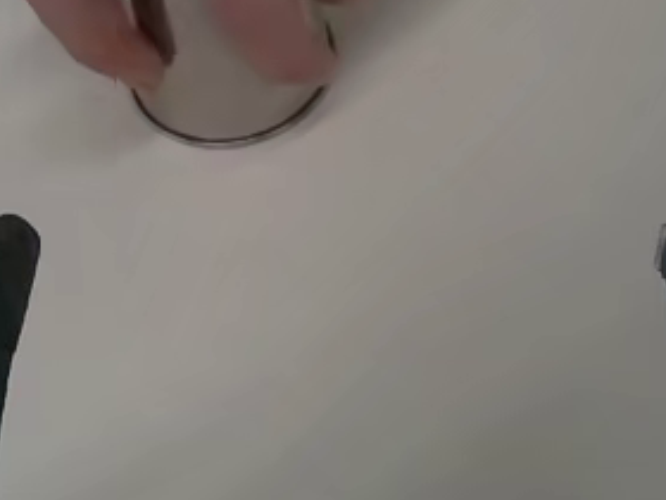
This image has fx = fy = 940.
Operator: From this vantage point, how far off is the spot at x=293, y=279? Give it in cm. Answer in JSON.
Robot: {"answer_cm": 23.1}
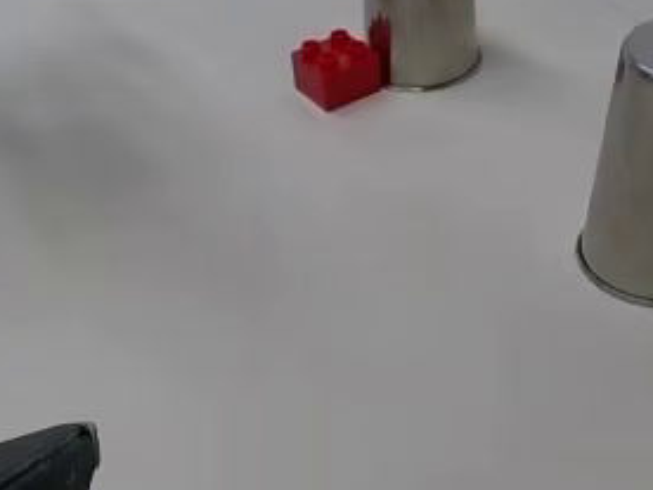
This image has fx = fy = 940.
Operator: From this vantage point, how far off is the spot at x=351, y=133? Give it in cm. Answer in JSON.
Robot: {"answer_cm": 41.9}
